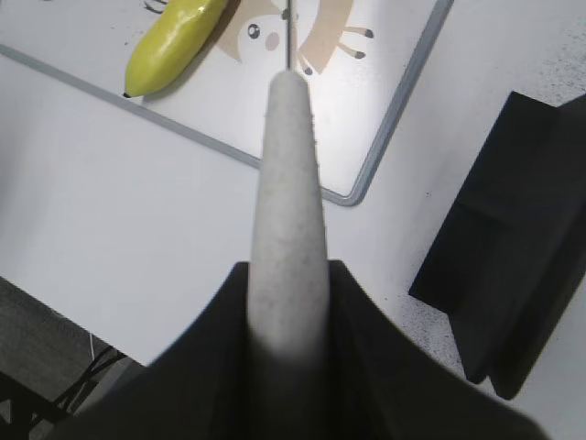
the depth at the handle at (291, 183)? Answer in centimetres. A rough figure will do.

~11 centimetres

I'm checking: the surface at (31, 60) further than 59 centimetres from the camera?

no

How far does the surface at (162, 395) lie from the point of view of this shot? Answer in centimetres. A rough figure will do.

~6 centimetres

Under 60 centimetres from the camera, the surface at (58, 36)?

yes

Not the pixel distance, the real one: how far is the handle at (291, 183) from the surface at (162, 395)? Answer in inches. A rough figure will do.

~2 inches

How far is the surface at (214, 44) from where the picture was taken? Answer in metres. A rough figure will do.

~0.35 metres

